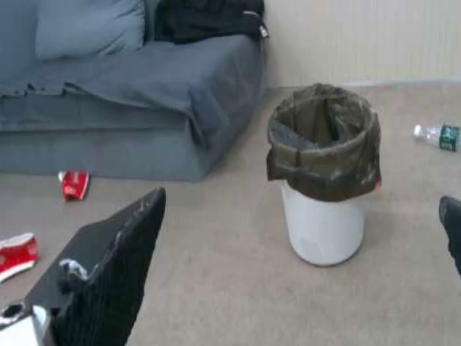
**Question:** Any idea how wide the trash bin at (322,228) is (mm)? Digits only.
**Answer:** 247

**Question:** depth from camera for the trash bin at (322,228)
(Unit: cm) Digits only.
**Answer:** 75.0

